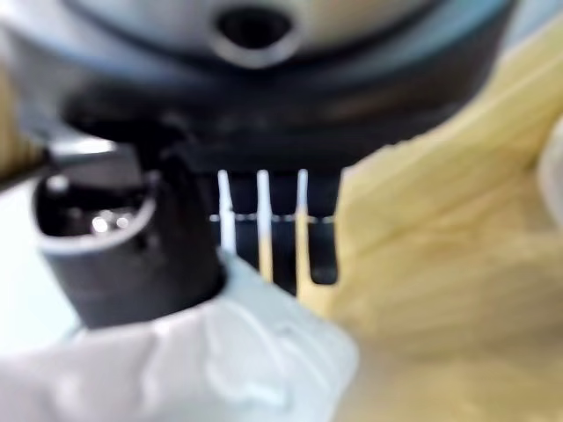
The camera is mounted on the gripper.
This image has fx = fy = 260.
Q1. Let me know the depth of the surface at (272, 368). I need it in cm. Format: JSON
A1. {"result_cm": 6.7}

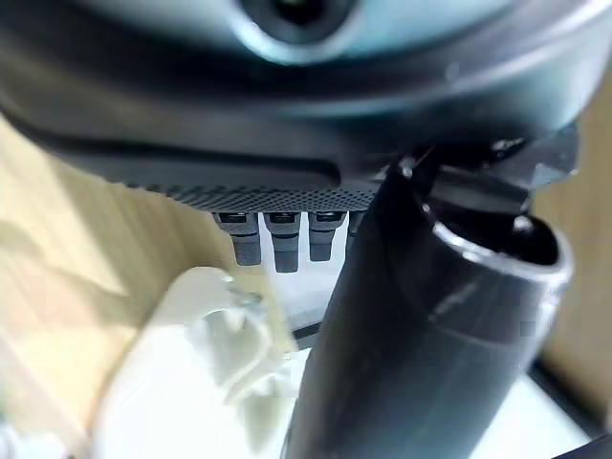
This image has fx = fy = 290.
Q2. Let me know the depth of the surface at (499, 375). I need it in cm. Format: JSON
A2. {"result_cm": 6.0}

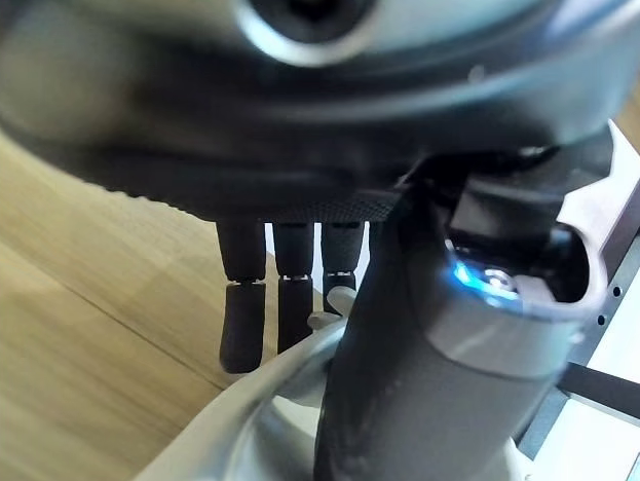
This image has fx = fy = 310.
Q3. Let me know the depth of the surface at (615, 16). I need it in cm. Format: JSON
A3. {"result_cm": 3.7}

